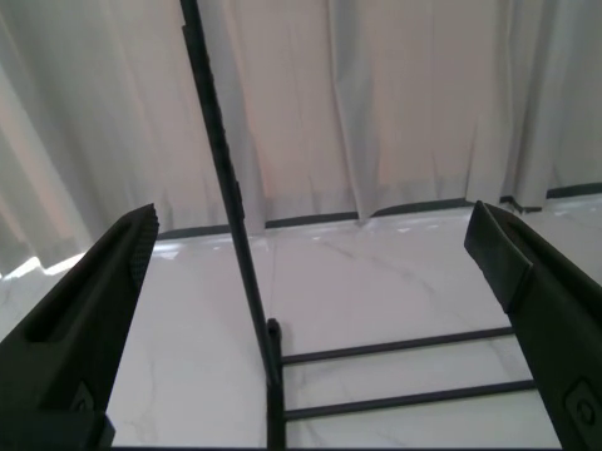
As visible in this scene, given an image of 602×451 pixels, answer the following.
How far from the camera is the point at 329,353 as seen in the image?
971 mm

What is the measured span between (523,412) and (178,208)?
1.16 m

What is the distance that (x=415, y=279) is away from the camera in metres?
1.17

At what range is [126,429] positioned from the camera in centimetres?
84.9

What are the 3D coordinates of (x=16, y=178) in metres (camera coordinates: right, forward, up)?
(-0.927, 1.275, 0.154)

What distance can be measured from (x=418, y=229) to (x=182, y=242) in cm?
82.5

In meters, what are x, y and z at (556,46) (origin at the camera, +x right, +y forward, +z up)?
(0.681, 1.116, 0.479)

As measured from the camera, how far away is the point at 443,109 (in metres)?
1.31

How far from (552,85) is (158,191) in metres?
1.25

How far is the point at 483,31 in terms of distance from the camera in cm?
119.9

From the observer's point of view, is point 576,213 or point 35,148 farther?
point 576,213

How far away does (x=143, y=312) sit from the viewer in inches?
46.07

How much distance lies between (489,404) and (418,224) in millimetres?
677

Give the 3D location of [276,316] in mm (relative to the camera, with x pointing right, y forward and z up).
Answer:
(-67, 1107, -249)

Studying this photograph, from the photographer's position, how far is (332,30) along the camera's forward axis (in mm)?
1166

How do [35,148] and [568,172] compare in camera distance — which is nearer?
[35,148]

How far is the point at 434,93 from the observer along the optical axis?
4.233ft

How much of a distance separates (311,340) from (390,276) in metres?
0.32

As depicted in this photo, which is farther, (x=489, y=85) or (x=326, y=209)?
(x=326, y=209)

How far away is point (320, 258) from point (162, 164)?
616 millimetres

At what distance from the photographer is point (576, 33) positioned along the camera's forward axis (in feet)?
3.62
